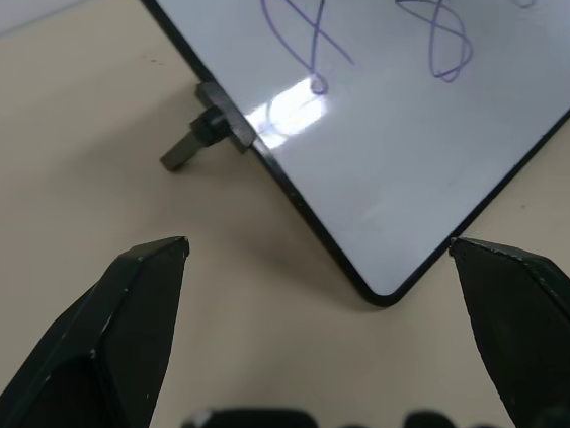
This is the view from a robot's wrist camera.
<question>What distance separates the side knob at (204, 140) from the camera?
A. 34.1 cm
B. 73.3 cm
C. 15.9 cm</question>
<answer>C</answer>
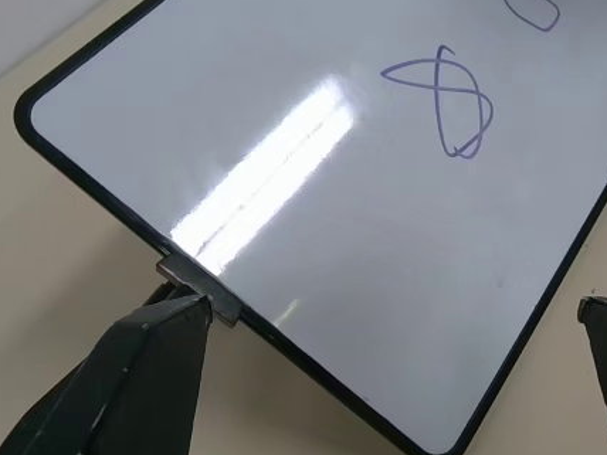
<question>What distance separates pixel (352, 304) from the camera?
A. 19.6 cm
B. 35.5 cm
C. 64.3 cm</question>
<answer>A</answer>
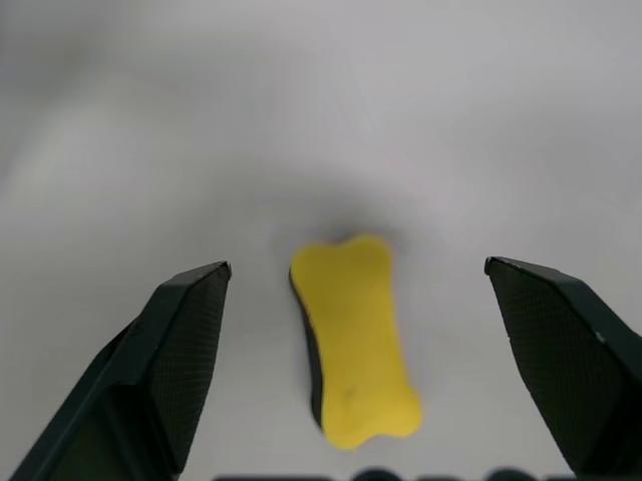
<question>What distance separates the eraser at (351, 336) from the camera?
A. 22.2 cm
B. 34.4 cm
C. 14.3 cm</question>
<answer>C</answer>
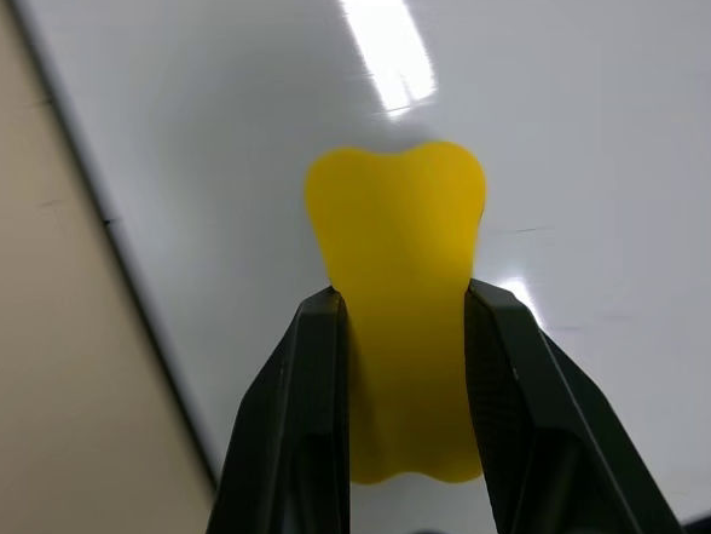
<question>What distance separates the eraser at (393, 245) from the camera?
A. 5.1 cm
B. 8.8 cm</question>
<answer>B</answer>
